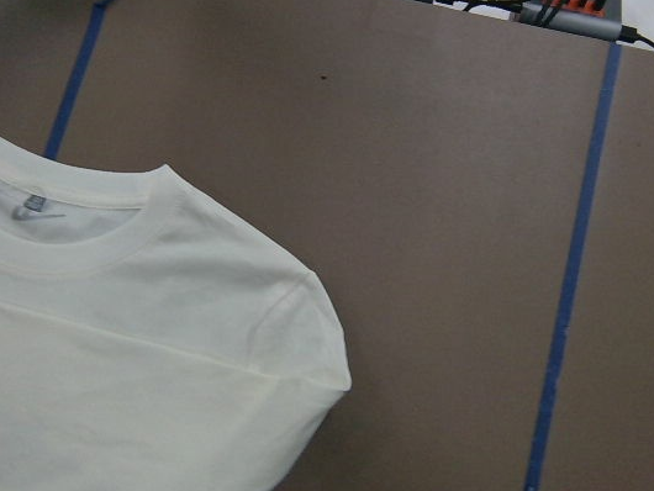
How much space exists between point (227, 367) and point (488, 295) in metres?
0.193

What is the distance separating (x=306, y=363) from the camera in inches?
15.78

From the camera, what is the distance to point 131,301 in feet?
1.379

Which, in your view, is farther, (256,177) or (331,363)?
(256,177)

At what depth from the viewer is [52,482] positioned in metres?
0.401

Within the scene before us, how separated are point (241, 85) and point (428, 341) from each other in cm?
23.8

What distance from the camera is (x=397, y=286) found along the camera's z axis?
41.3 centimetres

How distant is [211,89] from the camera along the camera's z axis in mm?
439

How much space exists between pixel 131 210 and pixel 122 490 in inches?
7.65

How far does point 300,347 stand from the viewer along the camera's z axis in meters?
0.406

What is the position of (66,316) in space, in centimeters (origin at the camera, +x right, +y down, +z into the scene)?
(-18.6, 5.1, 42.0)

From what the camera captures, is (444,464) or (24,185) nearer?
(444,464)

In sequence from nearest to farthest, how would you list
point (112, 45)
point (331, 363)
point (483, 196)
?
1. point (331, 363)
2. point (483, 196)
3. point (112, 45)

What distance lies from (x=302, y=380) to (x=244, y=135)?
0.187 metres

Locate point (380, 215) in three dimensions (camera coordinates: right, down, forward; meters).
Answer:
(0.040, -0.022, 0.420)

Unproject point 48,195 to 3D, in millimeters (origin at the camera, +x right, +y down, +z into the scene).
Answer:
(-206, -37, 433)

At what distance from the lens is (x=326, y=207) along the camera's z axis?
0.423 metres

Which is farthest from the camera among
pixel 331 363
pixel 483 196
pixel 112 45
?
pixel 112 45

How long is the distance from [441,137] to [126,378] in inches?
11.29

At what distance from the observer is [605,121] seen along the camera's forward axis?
42.1cm

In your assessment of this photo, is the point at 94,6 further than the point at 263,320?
Yes

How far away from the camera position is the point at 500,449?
0.394 metres

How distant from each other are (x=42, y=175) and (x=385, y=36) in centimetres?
28.1
